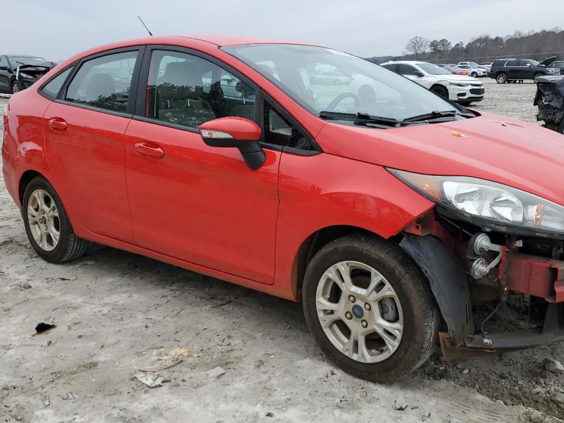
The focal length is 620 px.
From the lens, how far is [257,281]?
353 centimetres

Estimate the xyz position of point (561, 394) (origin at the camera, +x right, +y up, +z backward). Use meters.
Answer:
(1.37, -0.90, -2.98)

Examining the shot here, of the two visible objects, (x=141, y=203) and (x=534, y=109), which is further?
(x=534, y=109)

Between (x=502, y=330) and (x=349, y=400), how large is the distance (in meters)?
0.87

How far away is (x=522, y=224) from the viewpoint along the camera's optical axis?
2.68 metres

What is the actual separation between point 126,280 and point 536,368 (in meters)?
2.87

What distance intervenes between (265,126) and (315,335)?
1.16m

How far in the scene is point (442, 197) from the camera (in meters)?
2.75

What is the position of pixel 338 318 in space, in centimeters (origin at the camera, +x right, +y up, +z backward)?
(29, -55, -315)

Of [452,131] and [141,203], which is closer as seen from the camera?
[452,131]

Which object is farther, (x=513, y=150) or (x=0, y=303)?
(x=0, y=303)

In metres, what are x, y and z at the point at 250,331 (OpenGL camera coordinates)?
(-0.19, -0.72, -3.73)

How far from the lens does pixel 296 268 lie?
3314mm

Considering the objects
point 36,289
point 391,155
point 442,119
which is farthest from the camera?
point 36,289

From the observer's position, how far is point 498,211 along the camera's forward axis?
2.70 metres

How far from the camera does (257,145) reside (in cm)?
330

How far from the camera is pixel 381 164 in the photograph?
116 inches

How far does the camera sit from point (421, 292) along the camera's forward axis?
2815 millimetres

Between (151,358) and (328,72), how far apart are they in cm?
200

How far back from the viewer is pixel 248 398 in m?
3.00

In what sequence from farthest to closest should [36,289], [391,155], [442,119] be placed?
[36,289]
[442,119]
[391,155]

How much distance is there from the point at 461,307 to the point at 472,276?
0.49 ft

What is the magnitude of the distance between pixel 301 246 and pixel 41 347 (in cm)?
165
